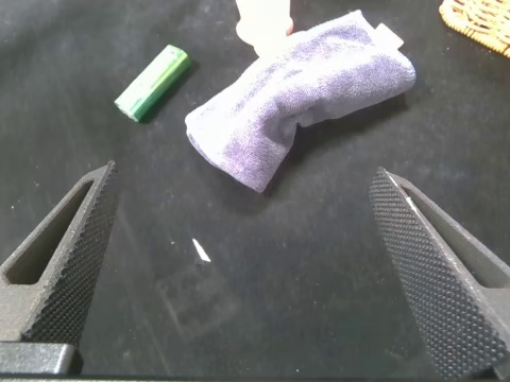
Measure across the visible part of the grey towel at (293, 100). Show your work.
Real span ≈ 16.0 cm
Edges: (209, 160), (379, 41)
Apparent span = √((379 - 209)² + (160 - 41)²) = 208 px
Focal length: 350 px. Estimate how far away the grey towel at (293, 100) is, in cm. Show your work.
Distance = focal length × real span / apparent span = 350 × 16.0 / 208 = 26.9 cm
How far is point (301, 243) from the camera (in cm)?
24.7
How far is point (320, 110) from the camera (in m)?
0.255
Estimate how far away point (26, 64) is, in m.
0.422
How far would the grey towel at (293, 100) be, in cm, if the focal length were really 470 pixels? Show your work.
Distance = focal length × real span / apparent span = 470 × 16.0 / 208 = 36.2 cm
